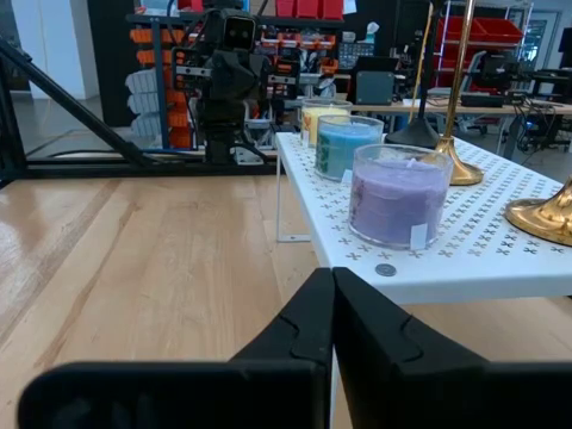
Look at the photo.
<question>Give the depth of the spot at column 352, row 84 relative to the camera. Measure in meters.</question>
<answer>It's roughly 2.363 m from the lens.</answer>
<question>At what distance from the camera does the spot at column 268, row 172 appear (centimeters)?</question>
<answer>Approximately 75.7 cm.</answer>
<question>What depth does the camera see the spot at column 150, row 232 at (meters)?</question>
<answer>0.513 m or so.</answer>
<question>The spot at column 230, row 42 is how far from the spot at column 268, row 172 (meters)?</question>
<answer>I get 0.265 m.</answer>
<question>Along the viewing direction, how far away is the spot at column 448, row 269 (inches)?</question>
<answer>Depth: 7.1 in.</answer>
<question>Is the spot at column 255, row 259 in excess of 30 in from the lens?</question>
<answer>nope</answer>
